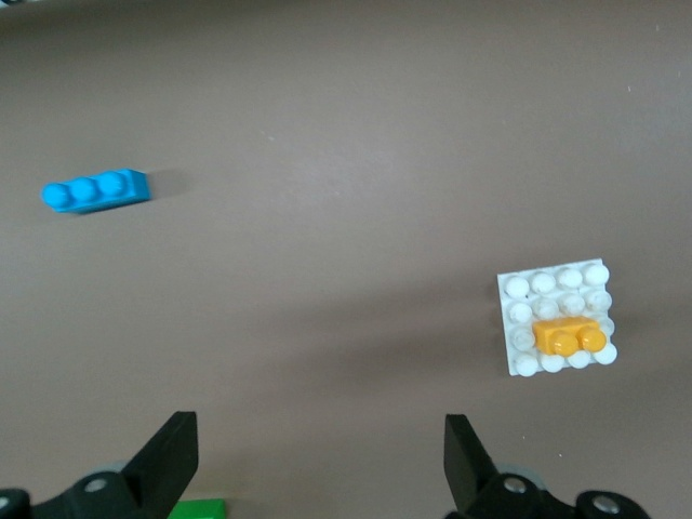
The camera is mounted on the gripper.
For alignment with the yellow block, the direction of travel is right.
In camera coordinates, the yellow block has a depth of 46.0 cm.
